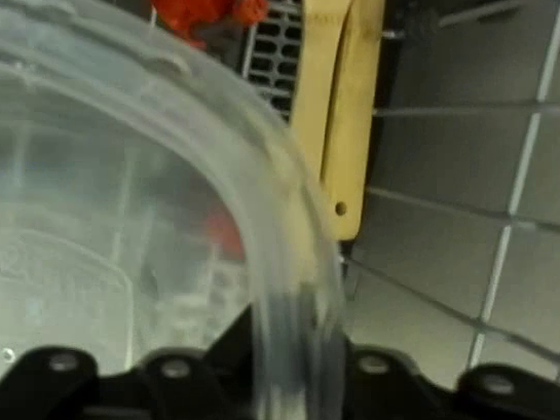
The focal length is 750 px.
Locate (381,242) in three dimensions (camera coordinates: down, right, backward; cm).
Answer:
(2.0, 5.7, -45.6)

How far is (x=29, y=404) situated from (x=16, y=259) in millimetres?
100

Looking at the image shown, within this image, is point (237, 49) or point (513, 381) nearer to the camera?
point (513, 381)

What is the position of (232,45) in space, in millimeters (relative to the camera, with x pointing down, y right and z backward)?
(-83, -25, -391)

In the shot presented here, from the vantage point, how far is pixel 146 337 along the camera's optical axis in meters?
0.205

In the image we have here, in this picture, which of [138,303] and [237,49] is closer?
[138,303]

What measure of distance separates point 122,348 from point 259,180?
0.292 ft

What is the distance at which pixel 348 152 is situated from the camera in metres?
0.410

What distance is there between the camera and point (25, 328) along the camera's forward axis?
20.4 cm

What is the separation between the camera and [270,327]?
14.1 cm

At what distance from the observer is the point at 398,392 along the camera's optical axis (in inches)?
4.88

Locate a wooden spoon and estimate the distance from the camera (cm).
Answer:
[323,42], 39.4 cm

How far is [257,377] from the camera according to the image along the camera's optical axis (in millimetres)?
125

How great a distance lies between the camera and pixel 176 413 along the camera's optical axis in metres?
0.109

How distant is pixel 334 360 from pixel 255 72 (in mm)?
280

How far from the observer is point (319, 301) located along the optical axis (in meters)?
0.141

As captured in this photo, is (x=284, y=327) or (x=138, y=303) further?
(x=138, y=303)
